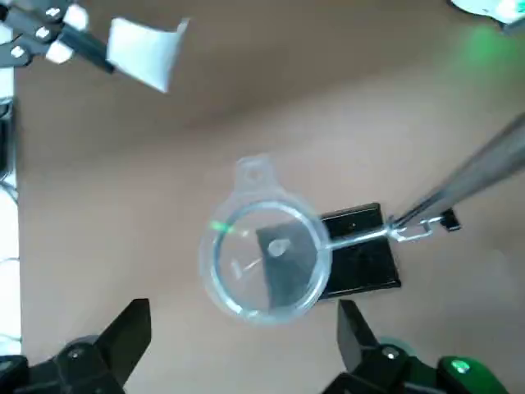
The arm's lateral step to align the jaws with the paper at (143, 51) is 12.3 cm left.
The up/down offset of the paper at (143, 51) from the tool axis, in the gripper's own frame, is 18.5 cm up.
